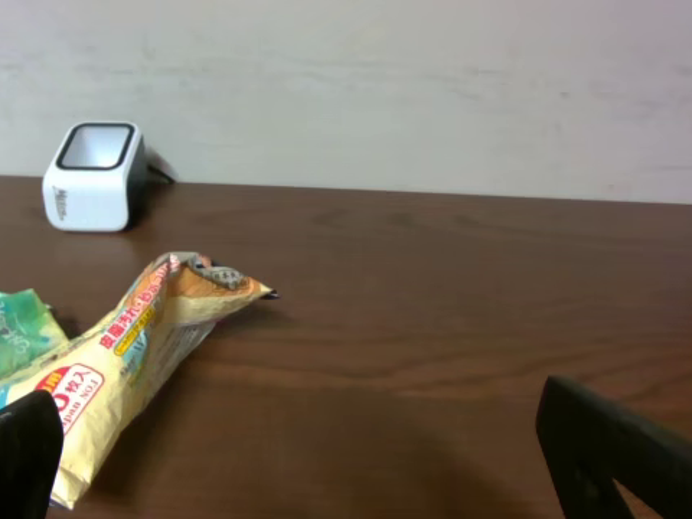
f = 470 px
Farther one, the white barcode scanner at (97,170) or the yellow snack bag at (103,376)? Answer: The white barcode scanner, it's more distant.
